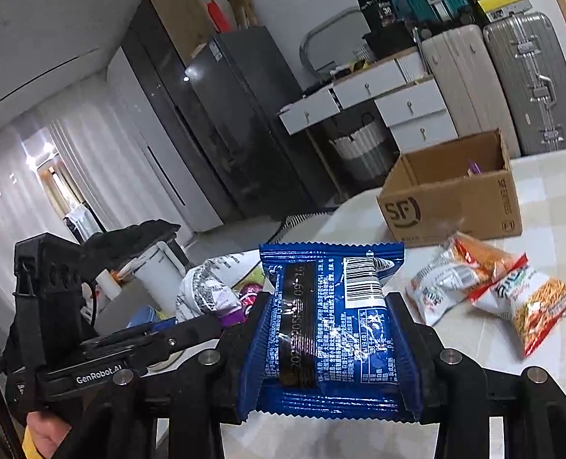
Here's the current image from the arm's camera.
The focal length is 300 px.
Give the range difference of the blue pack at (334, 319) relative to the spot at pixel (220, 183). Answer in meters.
-2.73
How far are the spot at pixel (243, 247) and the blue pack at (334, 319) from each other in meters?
2.49
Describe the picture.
A black gripper holds a shiny packet over a white table with other packets and a cardboard box, with suitcases, drawers and a dark cabinet behind, in a tilted view of a room.
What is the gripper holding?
The gripper is holding a shiny blue packet.
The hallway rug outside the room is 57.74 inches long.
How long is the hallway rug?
The hallway rug is 57.74 inches long.
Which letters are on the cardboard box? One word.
SF
